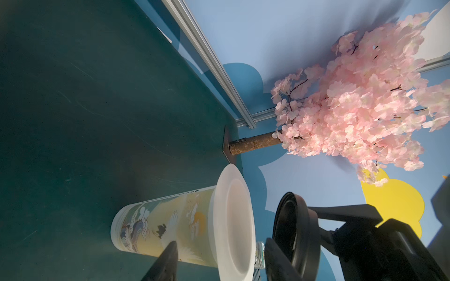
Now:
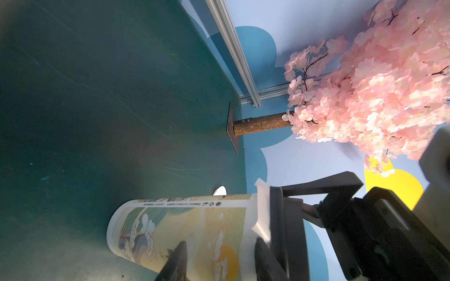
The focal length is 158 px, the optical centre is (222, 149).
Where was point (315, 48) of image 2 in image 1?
[295, 76]
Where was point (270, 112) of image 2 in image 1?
[262, 132]
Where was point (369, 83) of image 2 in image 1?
[339, 100]
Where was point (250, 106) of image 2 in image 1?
[246, 128]
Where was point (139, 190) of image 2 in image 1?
[138, 197]
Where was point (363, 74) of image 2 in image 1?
[334, 93]
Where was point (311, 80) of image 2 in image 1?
[294, 102]
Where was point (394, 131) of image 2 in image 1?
[373, 140]
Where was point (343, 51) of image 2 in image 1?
[320, 76]
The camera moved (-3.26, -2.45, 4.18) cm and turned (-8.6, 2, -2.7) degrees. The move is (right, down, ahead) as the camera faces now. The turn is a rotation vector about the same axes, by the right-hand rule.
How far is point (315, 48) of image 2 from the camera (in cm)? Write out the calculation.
Same point in image 1: (295, 76)
Lens distortion: small, but non-square pixels can throw off triangulation
Estimated depth ≈ 48.7 cm
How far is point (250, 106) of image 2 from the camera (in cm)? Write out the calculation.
Same point in image 1: (246, 128)
Lens distortion: small
Corrected for the turn = (246, 128) rotated by (8.6, -2, 2.7) degrees = (243, 104)
Disparity in x = 243 − 250 = -7 px, too small to triangulate
Estimated depth ≈ 77.6 cm
